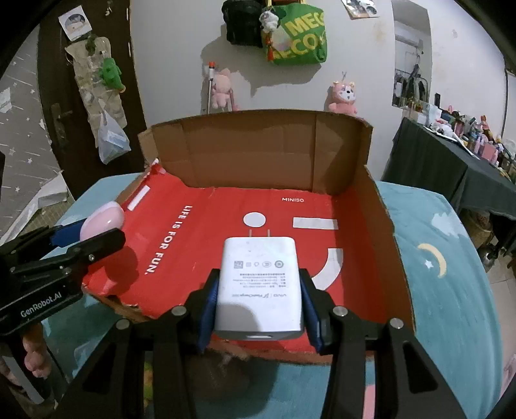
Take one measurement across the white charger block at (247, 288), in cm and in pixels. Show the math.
Real size ≈ 4.3 cm
Edges: (218, 288), (300, 288)
Apparent size = 300 − 218 = 82 px
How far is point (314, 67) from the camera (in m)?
0.844
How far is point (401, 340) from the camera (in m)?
0.052
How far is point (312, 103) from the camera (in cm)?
101.2
